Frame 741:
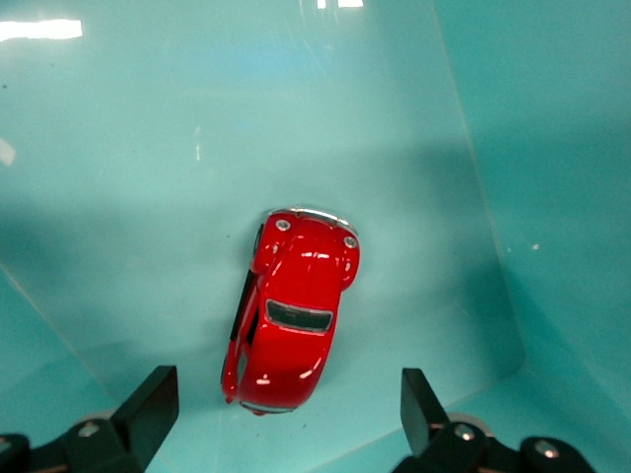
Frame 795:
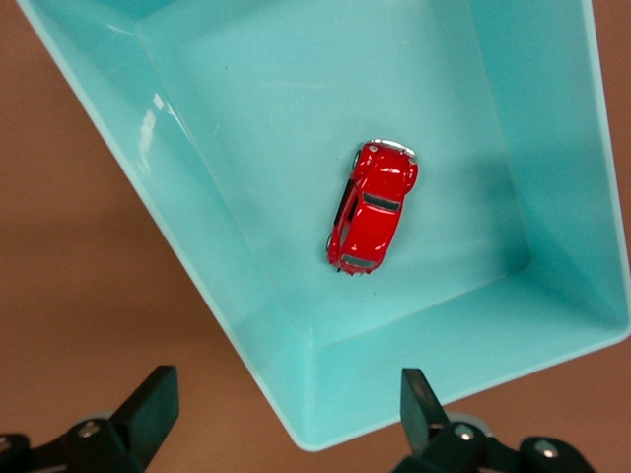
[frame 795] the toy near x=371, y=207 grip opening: 4.7 centimetres.
